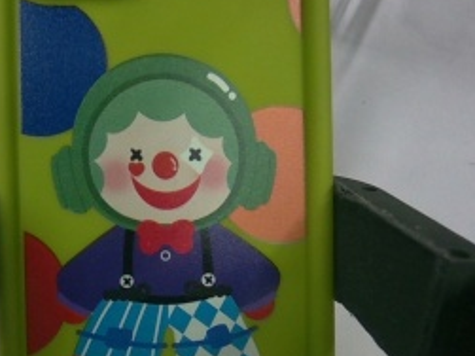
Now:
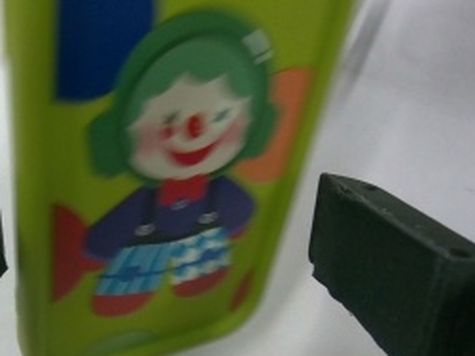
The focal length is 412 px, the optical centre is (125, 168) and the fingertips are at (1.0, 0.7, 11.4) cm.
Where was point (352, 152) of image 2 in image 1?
[352, 126]
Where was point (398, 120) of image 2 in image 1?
[400, 92]
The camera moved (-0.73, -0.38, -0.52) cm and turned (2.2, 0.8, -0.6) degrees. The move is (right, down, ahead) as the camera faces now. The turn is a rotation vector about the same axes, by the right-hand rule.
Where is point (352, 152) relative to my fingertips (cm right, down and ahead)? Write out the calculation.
Match in image 1: (352, 126)
Lens distortion: small
With the camera's turn undone = (352, 126) rotated by (-2.2, -0.8, 0.6) degrees = (344, 145)
Parallax in x = 344 - 352 = -8 px, too small to triangulate
Depth ≈ 20.0 cm
Right of the camera = (x - centre x) × depth / focal length = (352 - 125) × 20.0 / 412 = 11.0 cm
Down from the camera = (y - centre y) × depth / focal length = (152 - 168) × 20.0 / 412 = -0.8 cm
From the fingertips = (right, down, depth) - fingertips = (11.0, -0.8, 20.0) - (1.0, 0.7, 11.4) = (10.0, -1.5, 8.6) cm
Would closing now pinch that exact spot? no
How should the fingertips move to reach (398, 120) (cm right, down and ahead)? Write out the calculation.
Match in image 1: (400, 92)
Lens distortion: small
With the camera's turn undone = (400, 92) rotated by (-2.2, -0.8, 0.6) degrees = (391, 112)
Parallax in y = 112 - 120 = -8 px, too small to triangulate
Depth ≈ 21.0 cm
Right of the camera ≈ 14.1 cm
Down from the camera ≈ -2.5 cm
From the fingertips = (right, down, depth) - fingertips = (14.1, -2.5, 21.0) - (1.0, 0.7, 11.4) = (13.1, -3.2, 9.6) cm
Would closing now pinch that exact spot? no
